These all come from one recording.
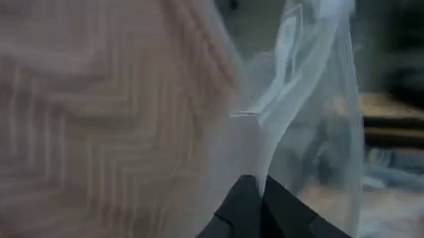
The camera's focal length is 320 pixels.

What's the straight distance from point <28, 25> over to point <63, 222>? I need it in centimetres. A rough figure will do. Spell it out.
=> Fifty-four centimetres.
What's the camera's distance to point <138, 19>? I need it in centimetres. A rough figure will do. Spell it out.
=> One hundred twelve centimetres.
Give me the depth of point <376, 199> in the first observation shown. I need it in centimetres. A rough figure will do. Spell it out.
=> Fifty-six centimetres.
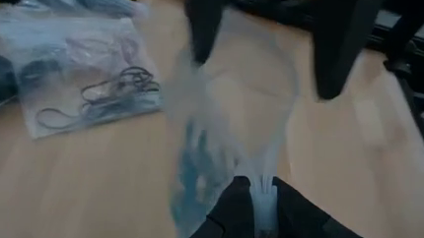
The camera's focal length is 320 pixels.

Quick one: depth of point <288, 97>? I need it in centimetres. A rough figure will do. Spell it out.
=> Forty-eight centimetres.
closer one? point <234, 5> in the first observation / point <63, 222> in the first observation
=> Point <63, 222> in the first observation.
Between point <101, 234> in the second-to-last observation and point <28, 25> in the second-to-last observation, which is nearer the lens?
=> Point <28, 25> in the second-to-last observation.
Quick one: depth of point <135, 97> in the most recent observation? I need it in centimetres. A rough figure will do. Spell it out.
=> Thirty-nine centimetres.
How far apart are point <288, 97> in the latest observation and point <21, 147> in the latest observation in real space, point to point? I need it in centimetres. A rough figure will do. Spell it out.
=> Thirty-four centimetres.
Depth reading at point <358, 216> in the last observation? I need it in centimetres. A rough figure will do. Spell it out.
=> Thirty-seven centimetres.
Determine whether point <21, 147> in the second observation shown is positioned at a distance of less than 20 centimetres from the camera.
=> No.
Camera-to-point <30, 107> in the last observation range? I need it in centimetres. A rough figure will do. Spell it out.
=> Thirty-five centimetres.
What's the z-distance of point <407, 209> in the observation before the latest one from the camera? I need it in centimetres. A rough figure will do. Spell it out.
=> Fifty-two centimetres.
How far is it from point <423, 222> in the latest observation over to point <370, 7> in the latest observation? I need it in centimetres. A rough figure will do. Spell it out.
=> Thirty-nine centimetres.
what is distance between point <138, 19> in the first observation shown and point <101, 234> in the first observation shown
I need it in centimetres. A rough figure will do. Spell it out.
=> Seventy-two centimetres.
